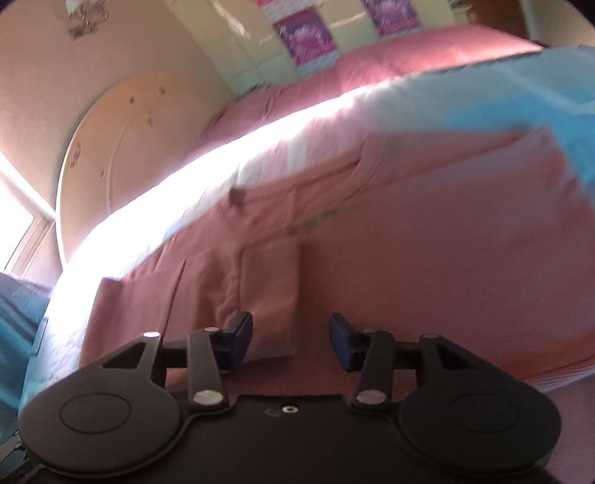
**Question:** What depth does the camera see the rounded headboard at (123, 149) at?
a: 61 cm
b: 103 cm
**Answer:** b

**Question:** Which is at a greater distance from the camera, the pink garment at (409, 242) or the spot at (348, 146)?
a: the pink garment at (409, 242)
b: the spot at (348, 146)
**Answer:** b

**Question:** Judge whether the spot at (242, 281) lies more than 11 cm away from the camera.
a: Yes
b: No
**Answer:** a

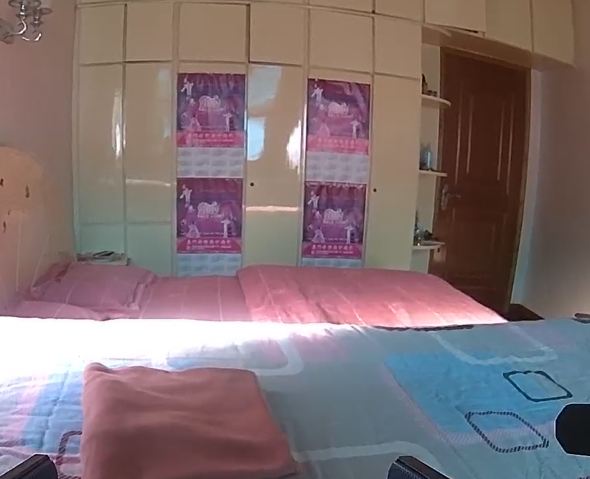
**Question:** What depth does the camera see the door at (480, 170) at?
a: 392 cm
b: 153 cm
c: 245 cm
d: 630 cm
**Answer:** a

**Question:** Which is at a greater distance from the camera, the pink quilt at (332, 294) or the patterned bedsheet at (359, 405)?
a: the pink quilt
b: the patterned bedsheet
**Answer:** a

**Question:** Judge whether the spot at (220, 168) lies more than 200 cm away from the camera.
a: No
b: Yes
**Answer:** b

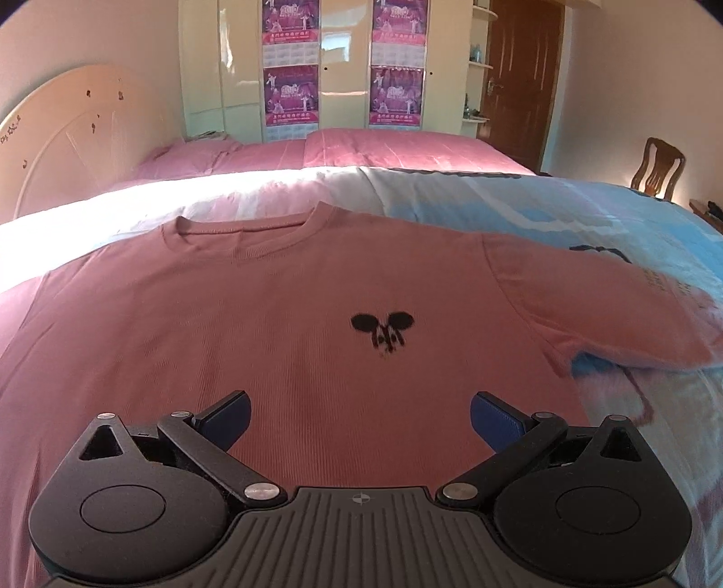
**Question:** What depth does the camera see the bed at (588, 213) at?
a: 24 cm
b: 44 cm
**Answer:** b

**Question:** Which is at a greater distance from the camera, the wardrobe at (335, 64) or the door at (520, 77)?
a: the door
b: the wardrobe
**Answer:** a

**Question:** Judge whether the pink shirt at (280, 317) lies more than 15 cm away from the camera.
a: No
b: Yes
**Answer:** b

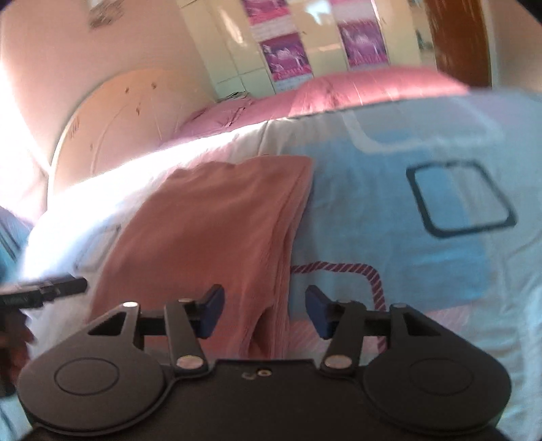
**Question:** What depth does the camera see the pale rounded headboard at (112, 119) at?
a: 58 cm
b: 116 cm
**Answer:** b

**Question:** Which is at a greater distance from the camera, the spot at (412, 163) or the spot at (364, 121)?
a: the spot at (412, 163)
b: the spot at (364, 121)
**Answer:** b

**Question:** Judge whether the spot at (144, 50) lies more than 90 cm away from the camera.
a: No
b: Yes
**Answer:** b

